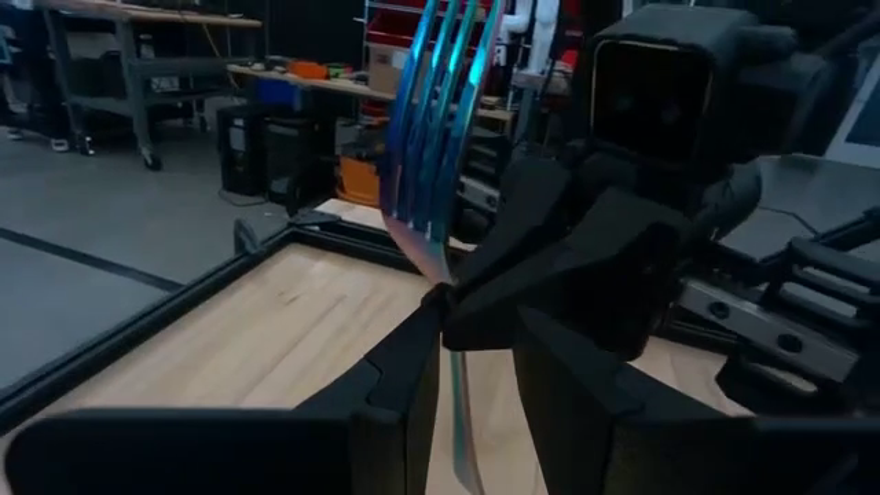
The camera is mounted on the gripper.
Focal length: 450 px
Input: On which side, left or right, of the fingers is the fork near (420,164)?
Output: Left, no doubt.
